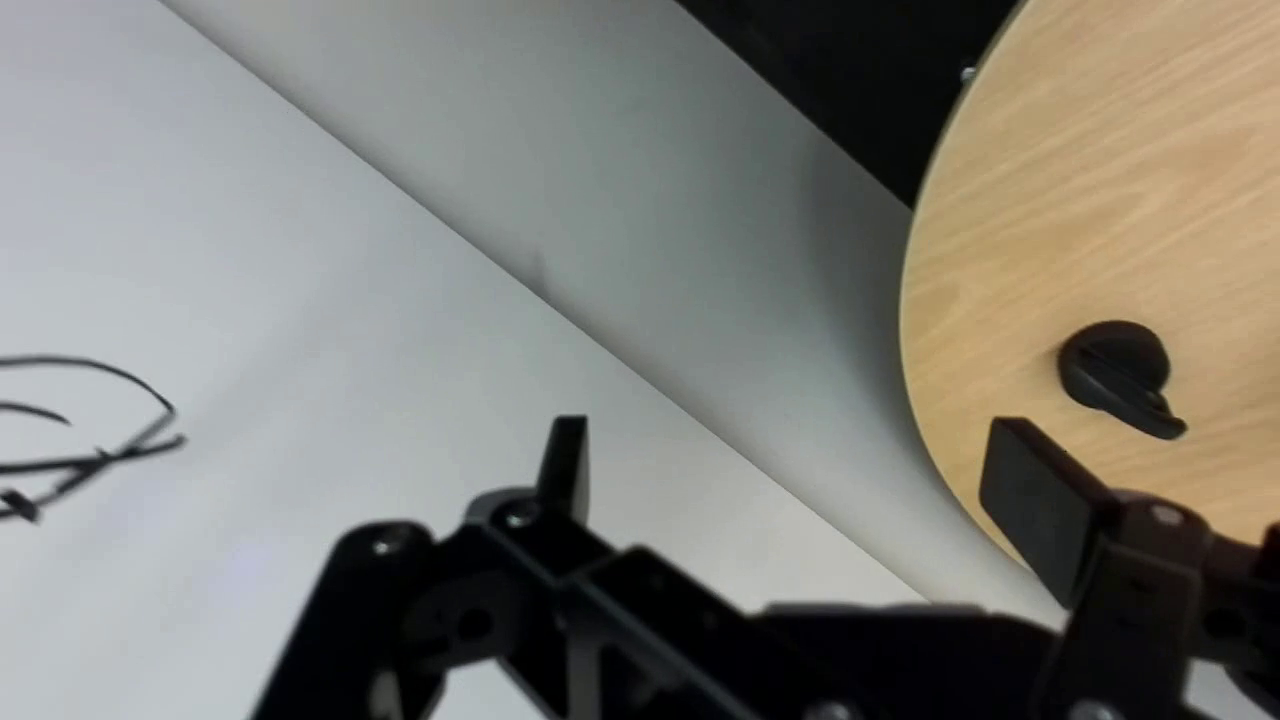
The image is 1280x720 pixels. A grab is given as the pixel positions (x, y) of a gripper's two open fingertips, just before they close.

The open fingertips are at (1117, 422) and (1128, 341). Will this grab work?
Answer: Yes

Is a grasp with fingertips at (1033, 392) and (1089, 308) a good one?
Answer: No

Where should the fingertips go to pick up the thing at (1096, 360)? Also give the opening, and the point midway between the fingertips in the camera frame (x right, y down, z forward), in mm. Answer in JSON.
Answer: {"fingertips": [[1118, 433], [1173, 356]], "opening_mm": 75, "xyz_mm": [362, 24, 533]}

